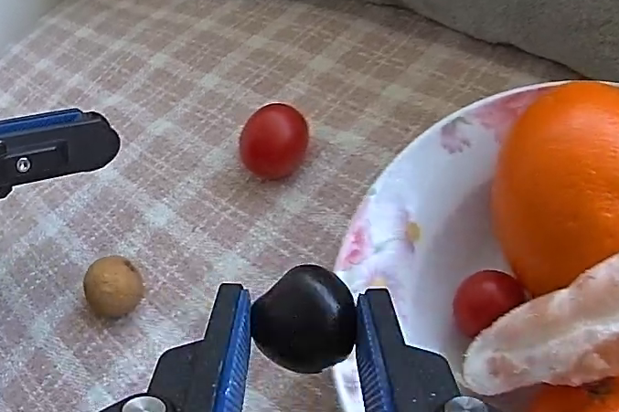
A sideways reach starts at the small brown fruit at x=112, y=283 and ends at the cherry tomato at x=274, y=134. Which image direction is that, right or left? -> right
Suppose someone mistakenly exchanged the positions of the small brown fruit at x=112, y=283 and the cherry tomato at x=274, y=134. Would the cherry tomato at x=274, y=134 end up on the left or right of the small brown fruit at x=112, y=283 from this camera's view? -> left
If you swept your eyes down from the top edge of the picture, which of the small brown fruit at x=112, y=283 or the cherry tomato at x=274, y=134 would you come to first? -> the cherry tomato
